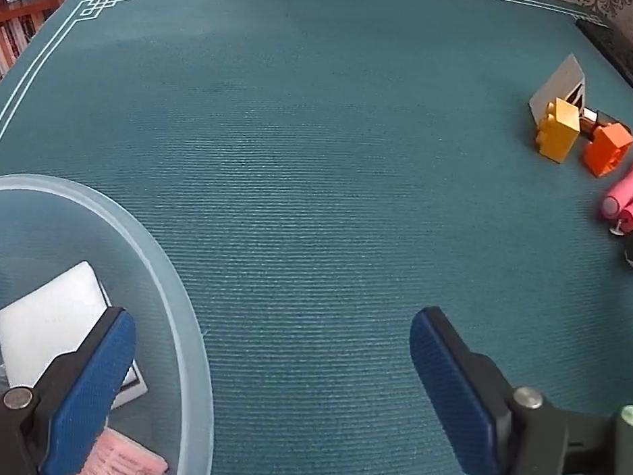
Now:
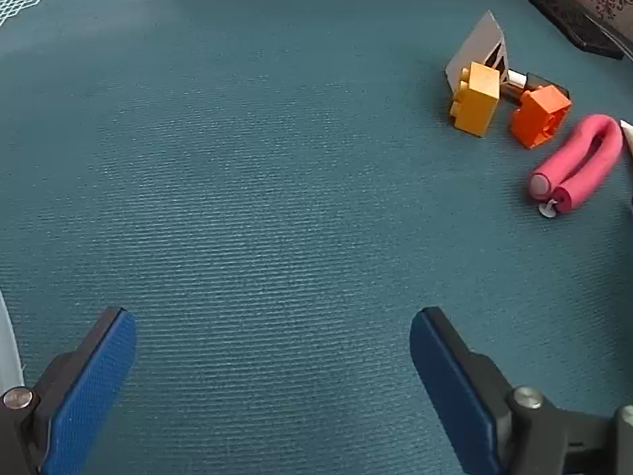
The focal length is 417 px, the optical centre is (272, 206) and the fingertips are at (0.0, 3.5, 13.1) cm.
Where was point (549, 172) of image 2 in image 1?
[617, 196]
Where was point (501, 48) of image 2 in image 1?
[581, 88]
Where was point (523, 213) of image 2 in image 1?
[593, 231]
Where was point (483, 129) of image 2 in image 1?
[563, 157]
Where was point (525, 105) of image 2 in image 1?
[597, 138]
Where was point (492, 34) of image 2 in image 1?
[574, 74]
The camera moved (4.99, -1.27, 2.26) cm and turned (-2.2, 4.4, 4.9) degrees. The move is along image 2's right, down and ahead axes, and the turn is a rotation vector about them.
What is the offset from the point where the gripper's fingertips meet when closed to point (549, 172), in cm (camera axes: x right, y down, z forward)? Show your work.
Same point in image 1: (617, 196)
Lens distortion: too large to triangulate
Depth by eye: about 18.8 cm
Right of the camera: about 14.9 cm
Down from the camera: about -1.9 cm
From the fingertips = (right, down, depth) - fingertips = (14.9, -1.9, 18.8) - (0.0, 3.5, 13.1) = (14.9, -5.4, 5.7) cm
Between the fingers? no
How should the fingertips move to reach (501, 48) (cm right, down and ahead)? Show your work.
Same point in image 1: (581, 88)
Lens distortion: too large to triangulate
Depth by eye: about 21.3 cm
Right of the camera: about 13.9 cm
Down from the camera: about -9.6 cm
From the fingertips = (right, down, depth) - fingertips = (13.9, -9.6, 21.3) - (0.0, 3.5, 13.1) = (13.9, -13.1, 8.2) cm
Between the fingers? no
